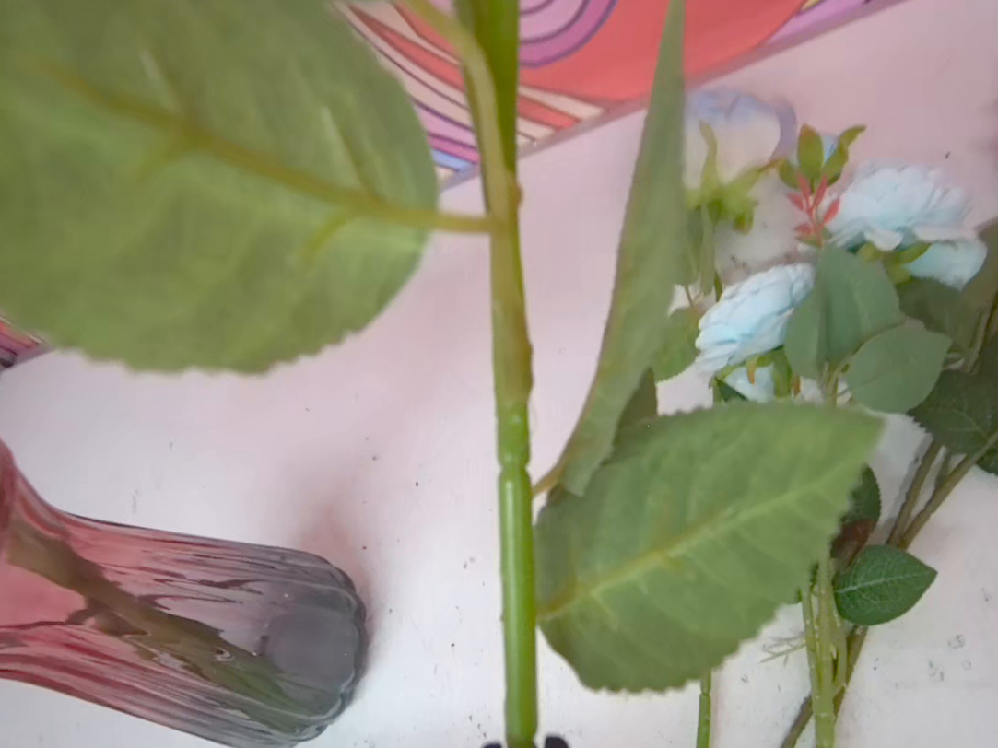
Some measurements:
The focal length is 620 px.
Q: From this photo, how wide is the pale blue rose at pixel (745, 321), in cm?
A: Probably around 3.3 cm.
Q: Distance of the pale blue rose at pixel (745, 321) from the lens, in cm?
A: It's about 28.8 cm away.
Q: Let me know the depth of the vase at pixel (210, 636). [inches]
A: The vase at pixel (210, 636) sits about 11.2 in away.
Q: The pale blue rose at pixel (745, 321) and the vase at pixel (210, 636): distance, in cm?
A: 28.1 cm
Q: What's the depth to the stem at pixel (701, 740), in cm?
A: Around 27.2 cm.
